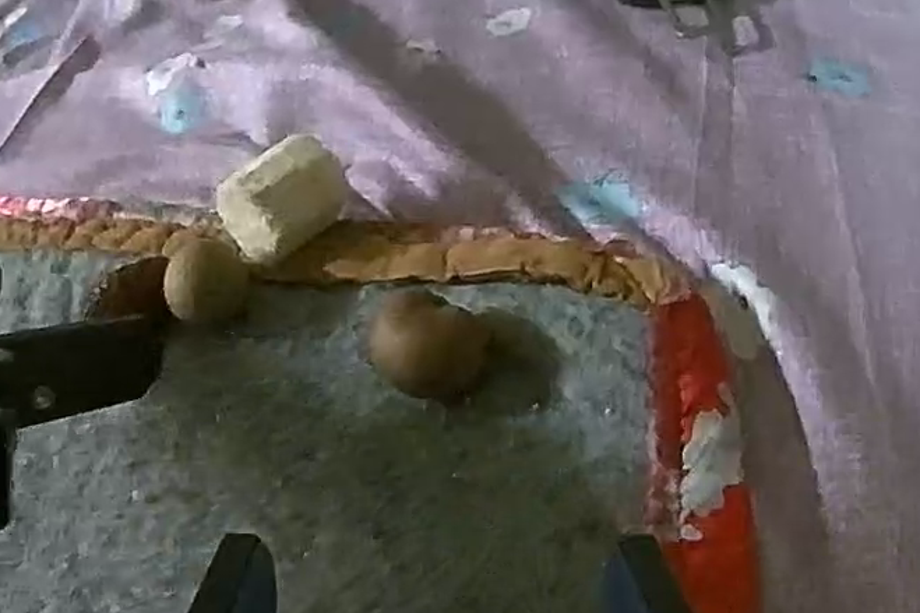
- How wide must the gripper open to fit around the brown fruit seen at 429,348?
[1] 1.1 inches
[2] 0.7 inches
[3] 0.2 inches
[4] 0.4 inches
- [1]
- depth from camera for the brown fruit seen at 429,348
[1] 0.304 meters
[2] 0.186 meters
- [2]
